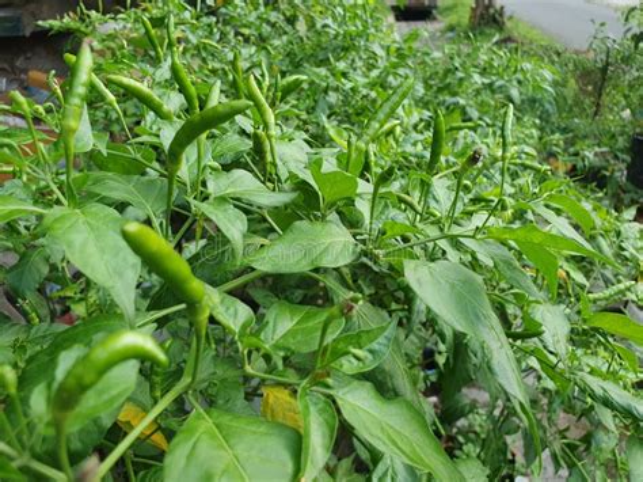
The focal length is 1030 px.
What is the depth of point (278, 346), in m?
0.39
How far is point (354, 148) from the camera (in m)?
0.48
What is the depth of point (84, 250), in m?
0.35
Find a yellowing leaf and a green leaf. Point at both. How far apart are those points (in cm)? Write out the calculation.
Yellowing leaf: pixel (134, 420), depth ~ 43.2 cm
Green leaf: pixel (471, 321), depth ~ 40.2 cm
Offset across the image ~ 14.4 cm
Depth offset = 43.2 - 40.2 = 3.0 cm
Straight-line distance = sqrt(offset across the image**2 + depth offset**2) = sqrt(14.4**2 + 3.0**2) = 14.7 cm
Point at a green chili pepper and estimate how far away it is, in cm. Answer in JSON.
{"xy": [75, 109], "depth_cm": 38.1}
